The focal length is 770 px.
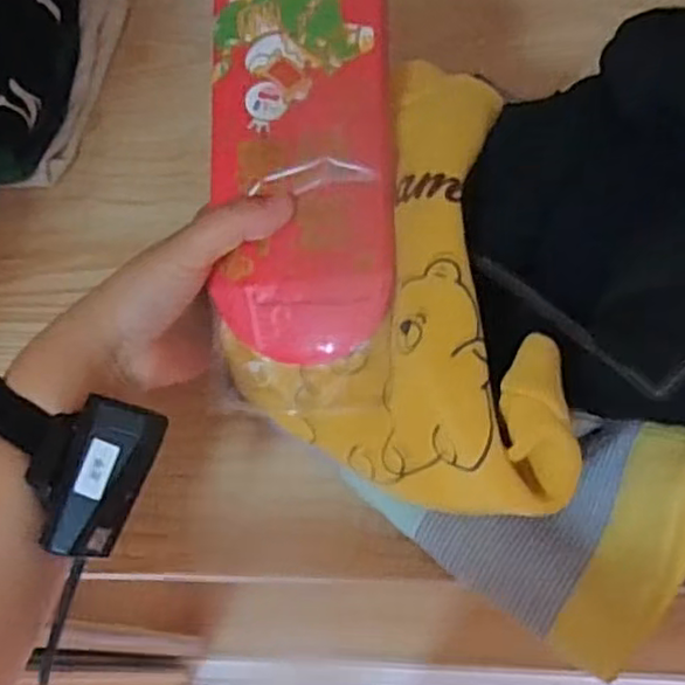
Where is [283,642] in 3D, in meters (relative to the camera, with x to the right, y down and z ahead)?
(-0.097, 0.484, 1.227)

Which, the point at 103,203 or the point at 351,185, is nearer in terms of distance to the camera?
the point at 351,185

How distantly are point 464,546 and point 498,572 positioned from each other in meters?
0.020

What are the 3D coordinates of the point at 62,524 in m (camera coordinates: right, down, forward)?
(-0.118, 0.077, 0.318)

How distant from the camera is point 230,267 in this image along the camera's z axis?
14.99 inches

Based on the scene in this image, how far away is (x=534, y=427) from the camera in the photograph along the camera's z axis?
0.322m

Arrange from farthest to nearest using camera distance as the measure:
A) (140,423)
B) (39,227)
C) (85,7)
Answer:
(85,7) > (39,227) > (140,423)

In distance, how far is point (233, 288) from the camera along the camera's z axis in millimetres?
378

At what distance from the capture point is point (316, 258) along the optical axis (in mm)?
367

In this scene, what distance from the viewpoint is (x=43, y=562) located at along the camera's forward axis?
1.083ft

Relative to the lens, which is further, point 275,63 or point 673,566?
point 275,63

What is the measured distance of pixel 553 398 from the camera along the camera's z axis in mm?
326

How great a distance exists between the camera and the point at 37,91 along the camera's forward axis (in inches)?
21.16

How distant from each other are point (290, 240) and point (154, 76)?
28.5 centimetres

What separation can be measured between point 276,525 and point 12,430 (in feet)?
0.546

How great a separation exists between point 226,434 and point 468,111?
22.7 cm

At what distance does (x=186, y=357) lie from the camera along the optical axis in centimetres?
39.9

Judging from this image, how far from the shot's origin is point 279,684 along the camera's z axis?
1167 millimetres

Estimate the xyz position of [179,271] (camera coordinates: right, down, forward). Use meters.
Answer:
(-0.079, -0.034, 0.368)

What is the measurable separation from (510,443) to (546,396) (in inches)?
0.97

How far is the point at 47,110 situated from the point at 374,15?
0.287m

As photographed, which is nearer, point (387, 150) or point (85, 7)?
point (387, 150)

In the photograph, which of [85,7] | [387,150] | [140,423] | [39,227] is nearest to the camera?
[140,423]
